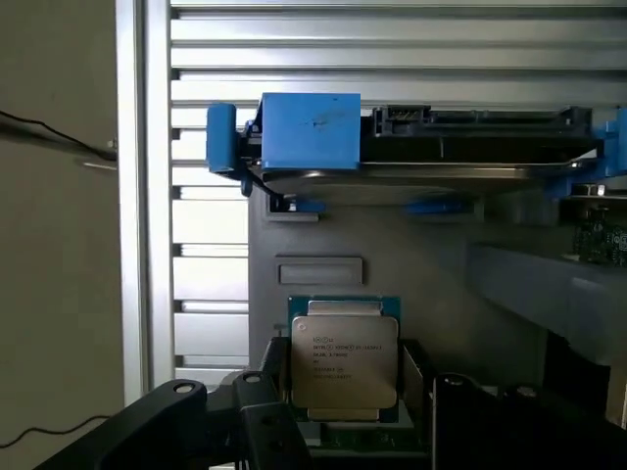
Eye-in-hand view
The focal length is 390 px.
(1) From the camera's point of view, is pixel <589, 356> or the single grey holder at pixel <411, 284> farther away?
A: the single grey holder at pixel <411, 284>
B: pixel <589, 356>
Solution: A: the single grey holder at pixel <411, 284>
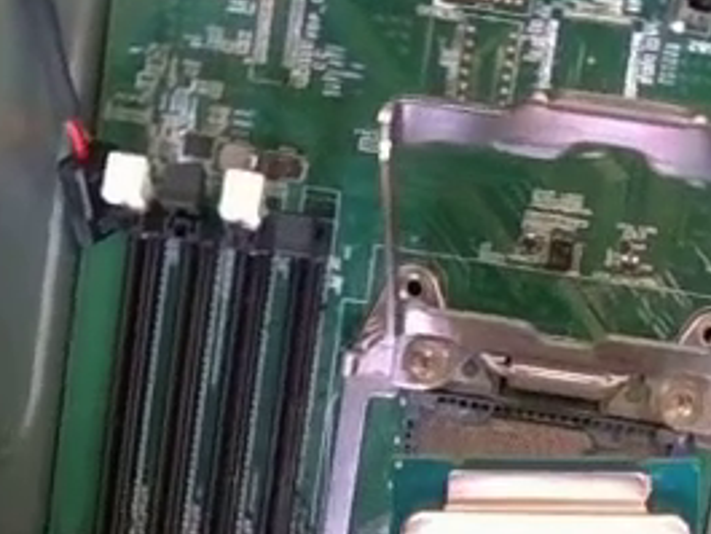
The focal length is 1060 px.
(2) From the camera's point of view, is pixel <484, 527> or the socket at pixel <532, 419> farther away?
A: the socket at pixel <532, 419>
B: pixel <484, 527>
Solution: A: the socket at pixel <532, 419>
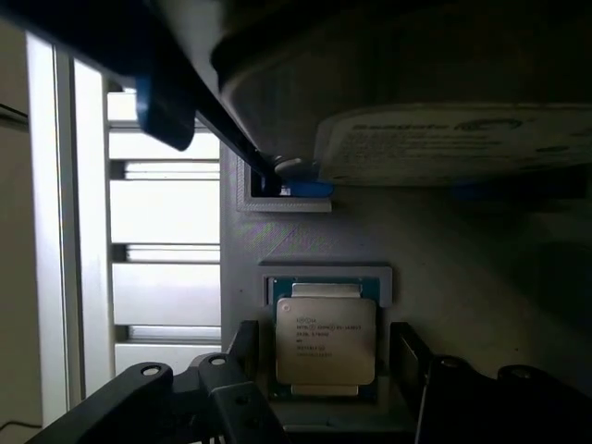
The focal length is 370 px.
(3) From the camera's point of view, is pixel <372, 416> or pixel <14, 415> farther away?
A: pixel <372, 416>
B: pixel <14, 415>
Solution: B: pixel <14, 415>
